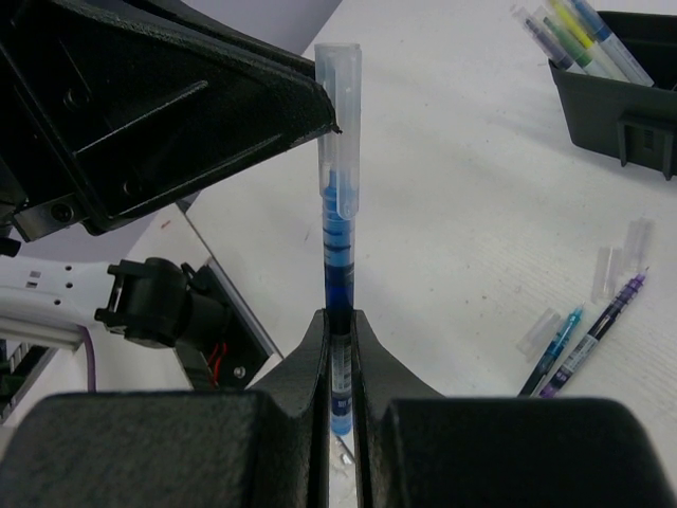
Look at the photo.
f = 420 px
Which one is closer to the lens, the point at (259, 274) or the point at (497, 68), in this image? the point at (497, 68)
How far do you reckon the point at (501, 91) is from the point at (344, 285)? 38 cm
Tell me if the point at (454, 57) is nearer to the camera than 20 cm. no
